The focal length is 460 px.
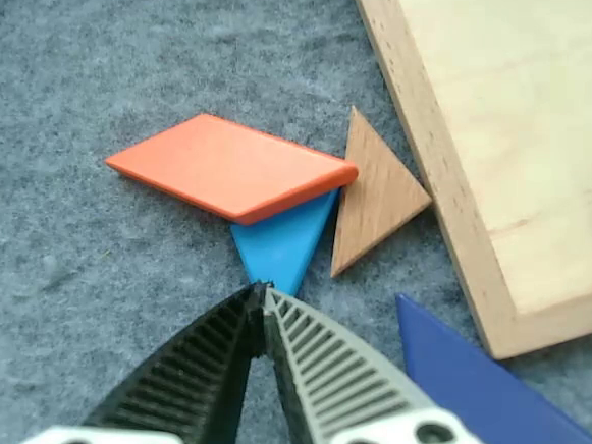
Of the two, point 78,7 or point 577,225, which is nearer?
point 577,225

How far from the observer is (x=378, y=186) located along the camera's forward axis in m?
0.121

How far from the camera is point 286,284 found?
0.121 meters

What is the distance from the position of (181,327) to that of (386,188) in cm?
7.1

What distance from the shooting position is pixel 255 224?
4.93 inches

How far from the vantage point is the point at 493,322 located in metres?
0.116

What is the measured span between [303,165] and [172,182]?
0.036 m

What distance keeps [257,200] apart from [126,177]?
4.9 centimetres

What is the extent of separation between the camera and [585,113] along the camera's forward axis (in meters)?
0.122

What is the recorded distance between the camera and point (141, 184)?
0.141m

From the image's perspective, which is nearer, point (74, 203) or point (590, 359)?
point (590, 359)

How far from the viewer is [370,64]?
0.134 meters

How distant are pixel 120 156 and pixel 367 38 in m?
0.079

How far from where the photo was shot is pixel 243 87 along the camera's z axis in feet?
0.454

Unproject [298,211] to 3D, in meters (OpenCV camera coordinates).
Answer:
(0.001, -0.003, 0.124)

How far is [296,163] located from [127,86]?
0.065 metres

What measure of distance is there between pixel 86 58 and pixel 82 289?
7.3cm

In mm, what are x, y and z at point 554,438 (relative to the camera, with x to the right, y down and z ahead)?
(59, 49, 105)

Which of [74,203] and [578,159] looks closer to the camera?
[578,159]

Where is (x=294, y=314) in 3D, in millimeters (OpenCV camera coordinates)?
(0, 21, 106)

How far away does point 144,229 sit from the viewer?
0.139 metres
